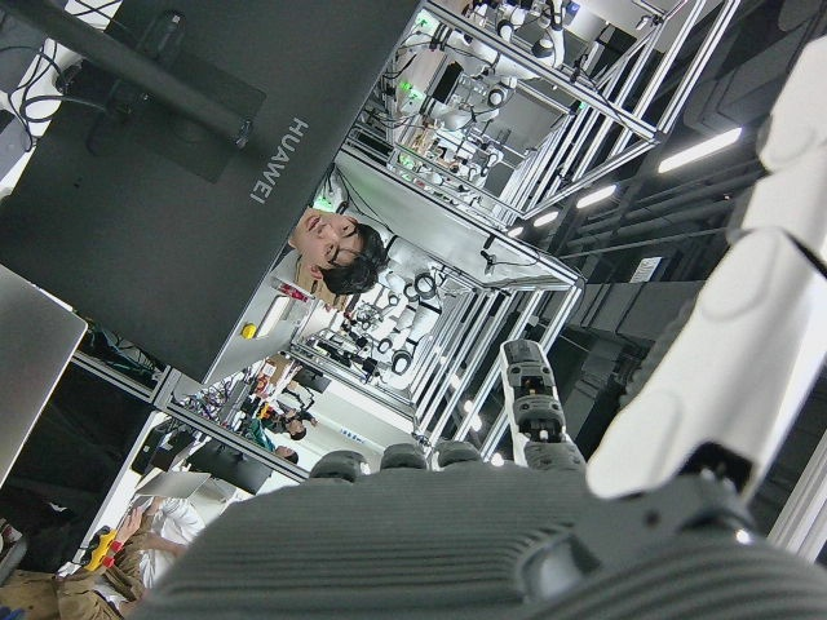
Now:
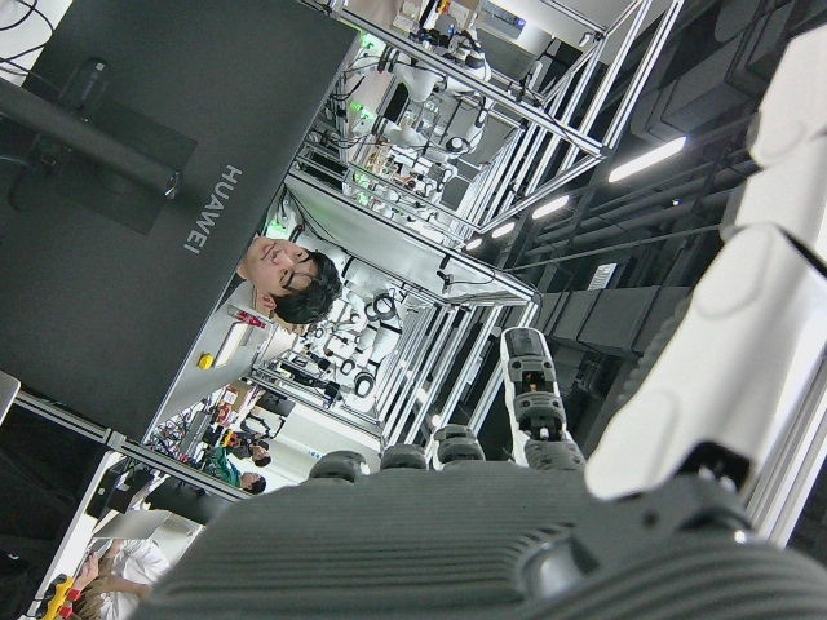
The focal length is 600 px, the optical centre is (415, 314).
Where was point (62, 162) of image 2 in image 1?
[138, 110]
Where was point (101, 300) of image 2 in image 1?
[170, 244]
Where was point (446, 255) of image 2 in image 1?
[490, 235]
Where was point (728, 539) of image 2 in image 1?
on the gripper
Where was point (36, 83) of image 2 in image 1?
[118, 30]
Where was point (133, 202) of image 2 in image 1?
[203, 151]
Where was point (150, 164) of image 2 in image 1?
[223, 112]
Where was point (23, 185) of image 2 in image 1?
[101, 131]
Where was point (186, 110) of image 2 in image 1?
[257, 63]
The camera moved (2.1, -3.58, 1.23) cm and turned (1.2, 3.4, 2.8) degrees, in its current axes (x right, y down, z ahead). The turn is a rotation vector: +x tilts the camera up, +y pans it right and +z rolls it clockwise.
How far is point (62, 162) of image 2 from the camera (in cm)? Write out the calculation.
In image 1: (138, 110)
Lens distortion: small
With the camera's turn undone = (138, 110) rotated by (-1.2, -3.4, -2.8) degrees = (86, 133)
Shift in y = 133 - 162 = -29 px
Pixels from centre = 133 - 314 = -181 px
Depth = (focal length * move down - pixels from centre * move ahead) / shift = (600 * (-3.58) - (-181) * 1.23) / (-29) = (-2148 - (-222.63)) / (-29) = -1925.37 / (-29) = 66.4 cm
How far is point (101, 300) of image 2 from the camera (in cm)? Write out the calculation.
In image 1: (170, 244)
Lens distortion: small
With the camera's turn undone = (170, 244) rotated by (-1.2, -3.4, -2.8) degrees = (125, 268)
Shift in y = 268 - 300 = -32 px
Pixels from centre = 268 - 314 = -46 px
Depth = (focal length * move down - pixels from centre * move ahead) / shift = (600 * (-3.58) - (-46) * 1.23) / (-32) = (-2148 - (-56.58)) / (-32) = -2091.42 / (-32) = 65.4 cm
